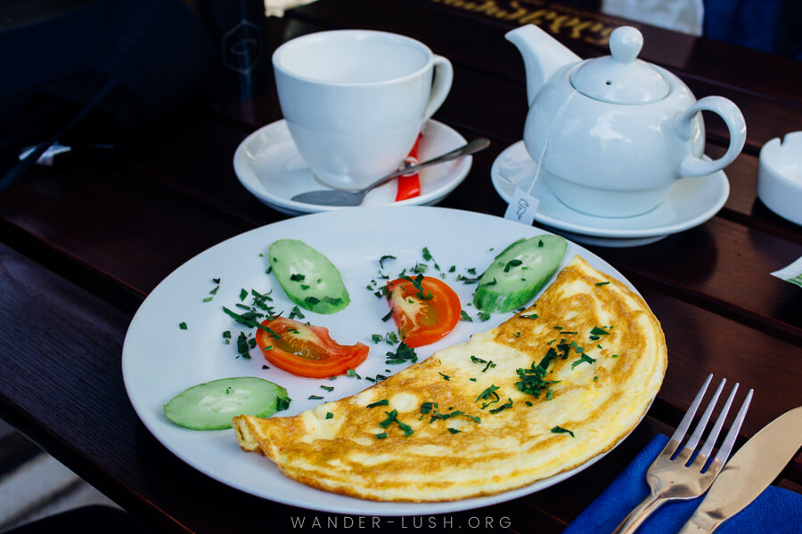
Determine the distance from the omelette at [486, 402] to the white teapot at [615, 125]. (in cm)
About 20 centimeters, straight-line.
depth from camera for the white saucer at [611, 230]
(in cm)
Roughly 60 centimeters.
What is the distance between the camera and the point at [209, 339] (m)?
0.52 meters or so.
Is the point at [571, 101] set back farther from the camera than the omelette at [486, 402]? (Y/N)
Y
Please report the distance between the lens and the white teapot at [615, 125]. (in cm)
Around 59 centimeters.
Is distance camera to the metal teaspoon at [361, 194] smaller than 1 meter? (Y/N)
Y
